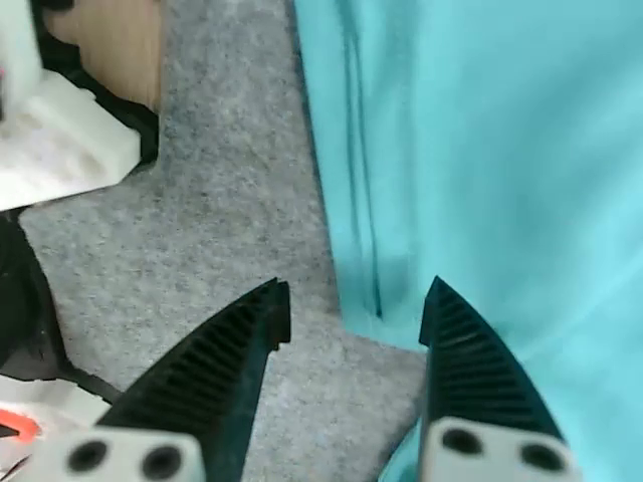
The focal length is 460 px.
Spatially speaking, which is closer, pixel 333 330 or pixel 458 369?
pixel 458 369

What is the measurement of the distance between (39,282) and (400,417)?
153 mm

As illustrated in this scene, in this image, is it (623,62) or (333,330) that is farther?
(333,330)

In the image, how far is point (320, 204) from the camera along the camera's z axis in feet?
0.430

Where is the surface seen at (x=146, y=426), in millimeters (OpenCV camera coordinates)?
(-30, 34, 81)

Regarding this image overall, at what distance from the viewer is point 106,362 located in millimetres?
204

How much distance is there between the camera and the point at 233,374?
3.80 inches

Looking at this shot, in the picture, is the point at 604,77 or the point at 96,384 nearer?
the point at 604,77

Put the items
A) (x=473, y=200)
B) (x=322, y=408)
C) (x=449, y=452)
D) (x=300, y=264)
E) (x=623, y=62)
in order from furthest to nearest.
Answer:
(x=322, y=408), (x=300, y=264), (x=473, y=200), (x=623, y=62), (x=449, y=452)

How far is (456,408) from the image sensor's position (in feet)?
0.275

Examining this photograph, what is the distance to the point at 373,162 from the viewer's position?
4.82 inches

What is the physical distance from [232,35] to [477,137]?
0.210 ft

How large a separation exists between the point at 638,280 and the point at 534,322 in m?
0.031

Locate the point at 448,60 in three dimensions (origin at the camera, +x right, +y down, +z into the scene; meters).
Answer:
(0.030, -0.040, 0.104)

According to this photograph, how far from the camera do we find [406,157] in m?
0.120

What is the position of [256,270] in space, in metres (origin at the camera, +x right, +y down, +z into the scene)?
(-0.020, 0.012, 0.153)

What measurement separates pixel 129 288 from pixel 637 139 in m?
0.164

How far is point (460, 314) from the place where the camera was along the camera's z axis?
0.112 meters

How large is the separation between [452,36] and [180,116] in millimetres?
71

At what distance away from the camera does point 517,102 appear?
0.351 feet

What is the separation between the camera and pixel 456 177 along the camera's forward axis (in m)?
0.121

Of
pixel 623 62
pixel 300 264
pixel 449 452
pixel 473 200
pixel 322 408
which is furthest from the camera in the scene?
pixel 322 408

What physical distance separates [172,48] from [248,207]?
47 millimetres
